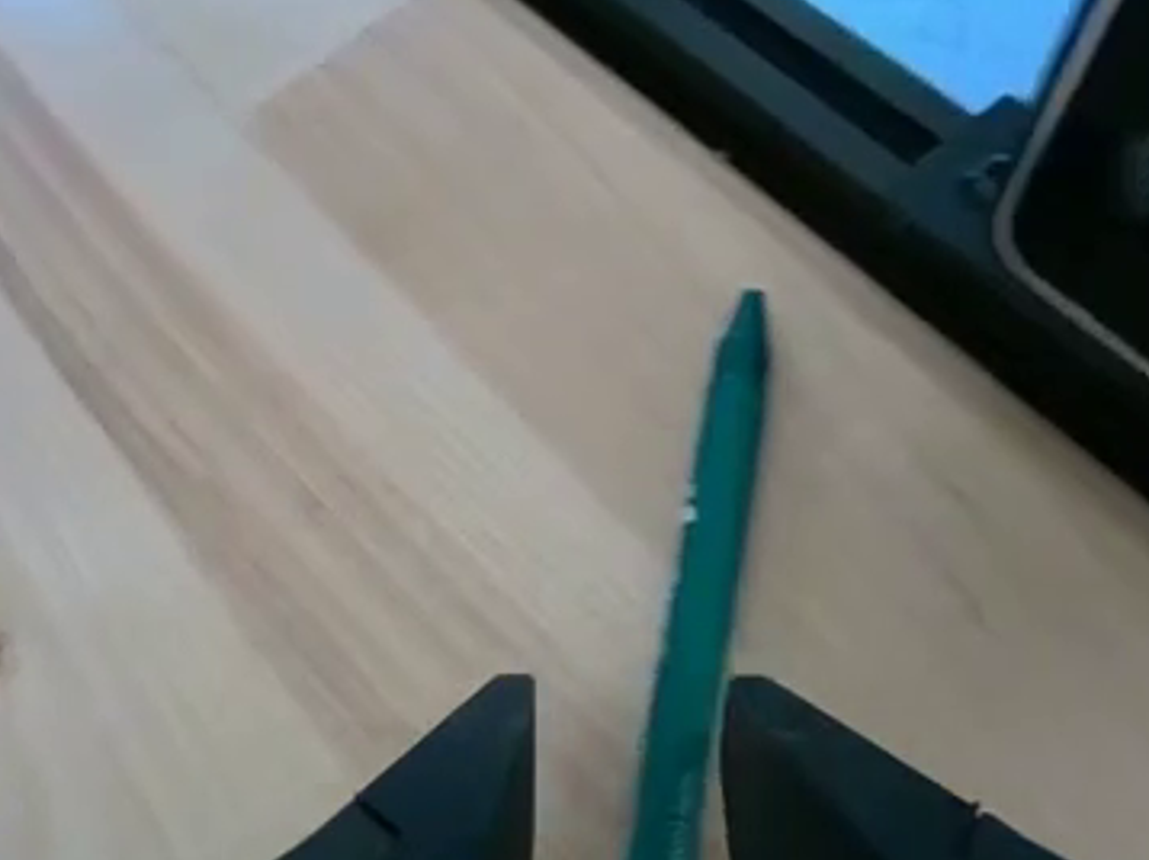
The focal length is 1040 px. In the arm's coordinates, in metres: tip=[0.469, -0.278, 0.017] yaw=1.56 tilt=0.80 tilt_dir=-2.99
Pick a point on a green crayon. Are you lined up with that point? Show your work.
Green crayon: at (688, 665)
Spot straight below the gripper: (644, 760)
Error right in the picture ≈ 0.005 m
Error up in the picture ≈ 0.011 m
Picture right, in the arm's axes = (cos(yaw), sin(yaw)) = (cos(1.56), sin(1.56)) = (0.011, 1.000)
Picture up, in the arm's axes = (-sin(yaw), cos(yaw)) = (-1.000, 0.011)
Move = error right × picture right + error up × picture up = 0.005 × (0.011, 1.000) + 0.011 × (-1.000, 0.011) = (-0.011, 0.005) m
Goal = tip + move = (0.469, -0.278) + (-0.011, 0.005) = (0.458, -0.273) m
Distance to move = √((-0.011)² + 0.005²) = 0.012 m
Lined up (within 0.02 m)? 0.012 < 0.02, so yes
